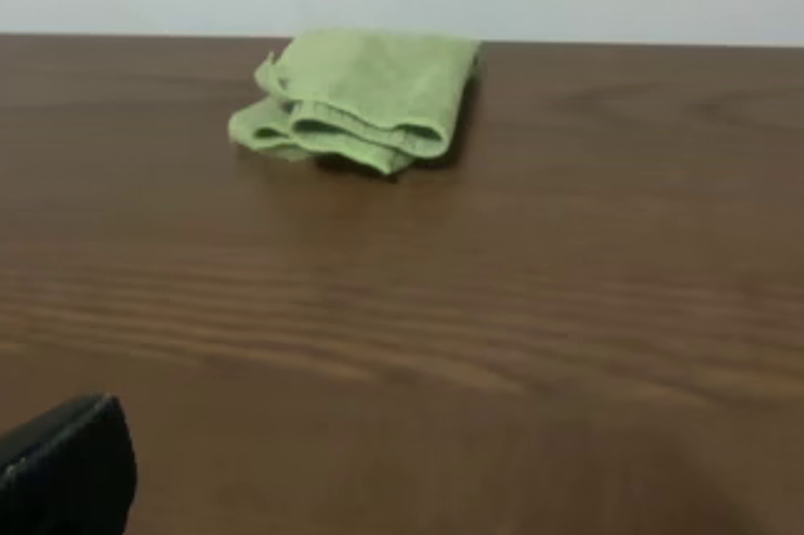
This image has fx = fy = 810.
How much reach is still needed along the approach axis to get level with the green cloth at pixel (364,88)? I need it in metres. 0.380
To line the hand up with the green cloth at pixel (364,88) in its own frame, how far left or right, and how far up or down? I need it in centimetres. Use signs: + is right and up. [-7.7, -10.4]
